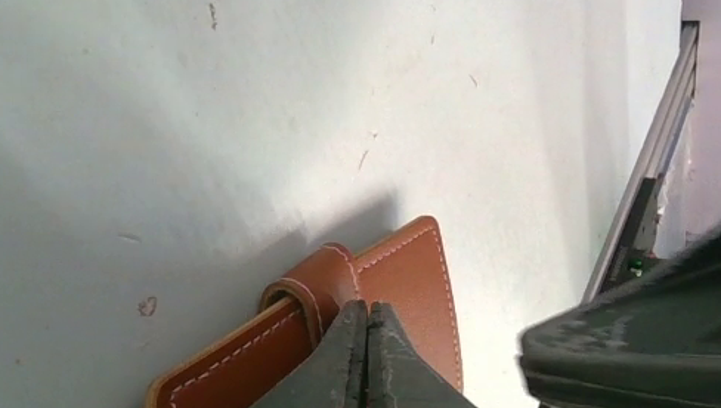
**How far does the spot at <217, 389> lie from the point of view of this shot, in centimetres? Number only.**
12.0

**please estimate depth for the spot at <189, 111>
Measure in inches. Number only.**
4.8

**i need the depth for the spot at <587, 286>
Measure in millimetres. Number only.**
403

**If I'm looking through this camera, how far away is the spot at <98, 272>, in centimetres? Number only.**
10.9

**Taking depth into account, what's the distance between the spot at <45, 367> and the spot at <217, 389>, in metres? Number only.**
0.031

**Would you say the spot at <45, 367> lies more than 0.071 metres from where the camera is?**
Yep.

